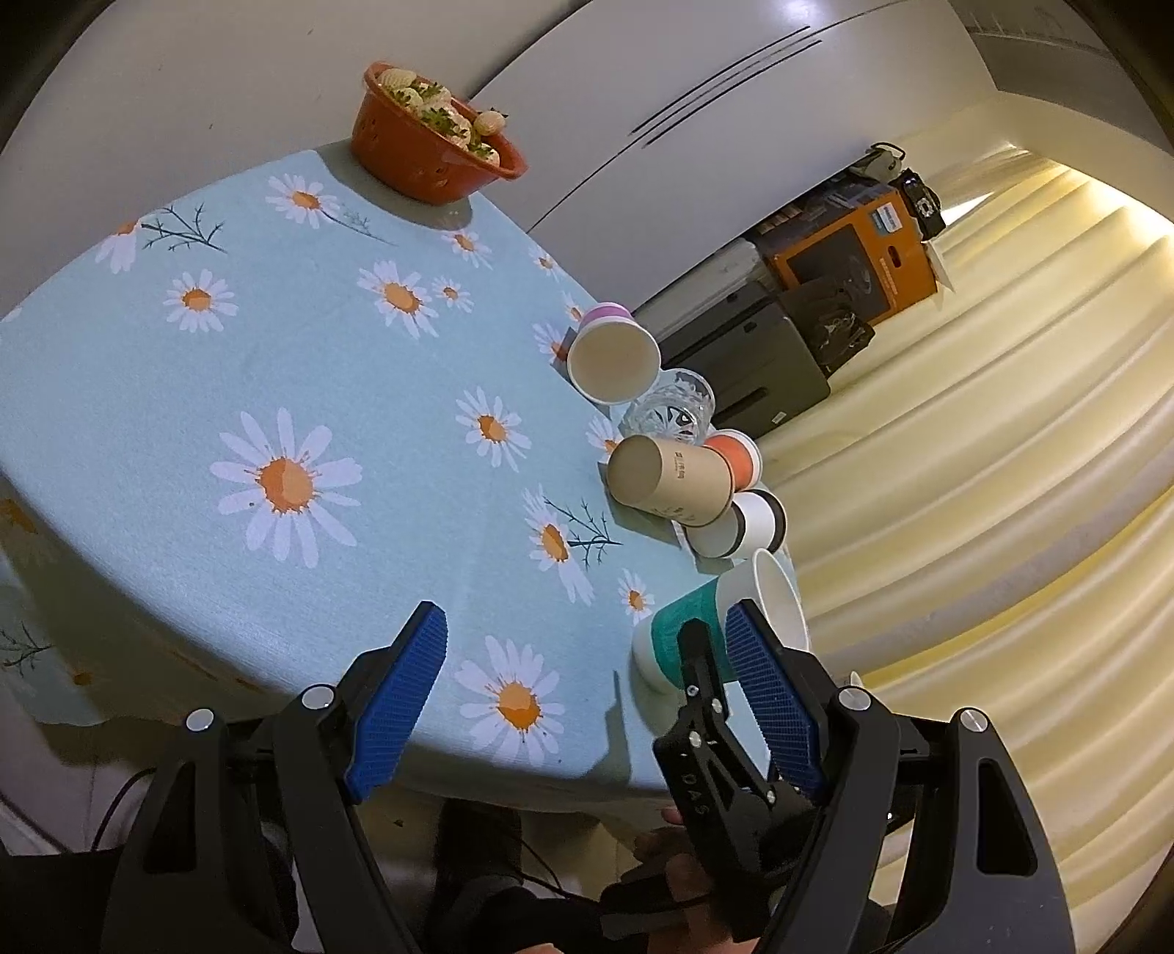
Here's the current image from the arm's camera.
The estimated width of the brown cup at 666,478 is 2.1 inches.
Measured from the camera, the brown cup at 666,478 is 11.9 inches away.
The depth of the orange bowl is 10.2 inches.
